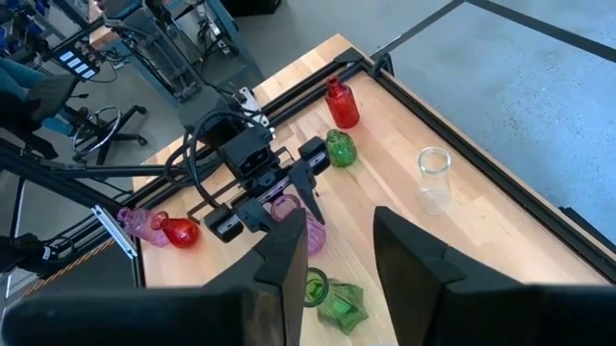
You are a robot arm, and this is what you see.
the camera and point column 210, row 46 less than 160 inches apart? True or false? True
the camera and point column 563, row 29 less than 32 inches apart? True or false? False
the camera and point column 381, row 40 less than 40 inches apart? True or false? False
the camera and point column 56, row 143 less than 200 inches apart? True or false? True
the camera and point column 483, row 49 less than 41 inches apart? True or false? False
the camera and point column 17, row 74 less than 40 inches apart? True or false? False
